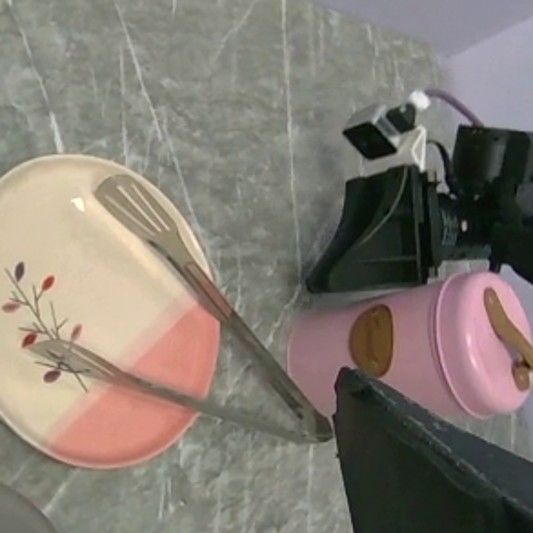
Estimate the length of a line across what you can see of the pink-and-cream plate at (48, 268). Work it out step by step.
Physical size ≈ 20.7 cm
Edges: (61, 154), (108, 467)
Size in pixels = sqrt((108 - 61)^2 + (467 - 154)^2) = 317 px
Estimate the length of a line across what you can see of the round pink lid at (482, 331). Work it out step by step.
Physical size ≈ 9.9 cm
Edges: (474, 274), (494, 413)
Size in pixels = sqrt((494 - 474)^2 + (413 - 274)^2) = 140 px
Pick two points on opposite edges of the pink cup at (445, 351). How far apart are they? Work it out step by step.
Physical size ≈ 17.6 cm
Edges: (301, 385), (529, 332)
Size in pixels = sqrt((529 - 301)^2 + (385 - 332)^2) = 234 px
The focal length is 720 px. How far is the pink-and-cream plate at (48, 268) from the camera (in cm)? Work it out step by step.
Distance from the camera = focal length * physical size / size in pixels = 720 * 20.7 / 317 = 47.0 cm
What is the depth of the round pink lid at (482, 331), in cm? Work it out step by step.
Distance from the camera = focal length * physical size / size in pixels = 720 * 9.9 / 140 = 50.9 cm
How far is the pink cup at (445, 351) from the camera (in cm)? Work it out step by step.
Distance from the camera = focal length * physical size / size in pixels = 720 * 17.6 / 234 = 54.2 cm
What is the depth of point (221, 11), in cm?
64.6
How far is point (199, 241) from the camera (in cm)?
56.3
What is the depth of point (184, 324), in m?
0.522
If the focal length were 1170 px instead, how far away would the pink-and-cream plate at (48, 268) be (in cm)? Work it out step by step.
Distance from the camera = focal length * physical size / size in pixels = 1170 * 20.7 / 317 = 76.4 cm
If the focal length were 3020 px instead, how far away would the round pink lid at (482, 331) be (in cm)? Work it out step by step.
Distance from the camera = focal length * physical size / size in pixels = 3020 * 9.9 / 140 = 213.6 cm
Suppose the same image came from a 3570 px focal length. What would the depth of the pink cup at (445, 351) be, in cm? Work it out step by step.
Distance from the camera = focal length * physical size / size in pixels = 3570 * 17.6 / 234 = 268.5 cm
